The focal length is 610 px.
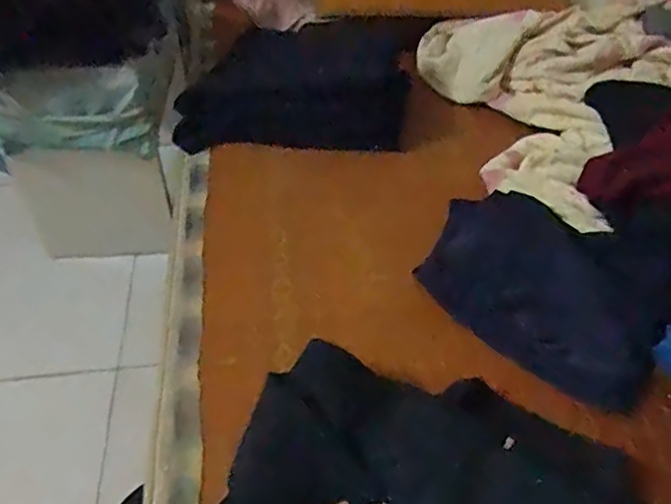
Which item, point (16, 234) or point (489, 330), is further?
point (16, 234)

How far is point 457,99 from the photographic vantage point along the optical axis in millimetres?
1189

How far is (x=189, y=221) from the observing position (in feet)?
3.107

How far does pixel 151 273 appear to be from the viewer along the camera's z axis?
3.989ft

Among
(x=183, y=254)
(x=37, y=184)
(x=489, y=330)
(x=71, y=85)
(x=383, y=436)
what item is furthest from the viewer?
(x=37, y=184)

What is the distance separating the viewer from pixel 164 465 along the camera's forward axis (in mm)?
645

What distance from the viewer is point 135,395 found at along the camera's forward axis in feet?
3.602

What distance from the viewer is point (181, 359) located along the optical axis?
2.415ft

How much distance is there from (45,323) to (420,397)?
1.080 m

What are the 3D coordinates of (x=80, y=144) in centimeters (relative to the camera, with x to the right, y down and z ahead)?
(-46.7, -19.6, 111.0)

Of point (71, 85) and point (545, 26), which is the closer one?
point (71, 85)

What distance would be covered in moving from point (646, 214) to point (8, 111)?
3.440 feet

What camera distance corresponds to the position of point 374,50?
4.232 ft

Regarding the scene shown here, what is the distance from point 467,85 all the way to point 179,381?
809 mm

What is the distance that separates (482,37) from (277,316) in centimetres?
79.5

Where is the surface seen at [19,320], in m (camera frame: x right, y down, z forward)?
(-0.742, 0.160, 1.425)

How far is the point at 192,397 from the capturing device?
704 mm

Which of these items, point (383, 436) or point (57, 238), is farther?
point (57, 238)

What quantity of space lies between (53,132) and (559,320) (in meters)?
0.906

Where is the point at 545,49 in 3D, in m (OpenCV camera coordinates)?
(0.406, -0.392, 1.176)

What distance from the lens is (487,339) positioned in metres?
0.783

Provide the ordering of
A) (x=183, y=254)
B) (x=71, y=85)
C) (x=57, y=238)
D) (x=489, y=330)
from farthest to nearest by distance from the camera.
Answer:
(x=57, y=238), (x=71, y=85), (x=183, y=254), (x=489, y=330)

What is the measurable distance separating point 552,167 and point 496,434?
1.594ft
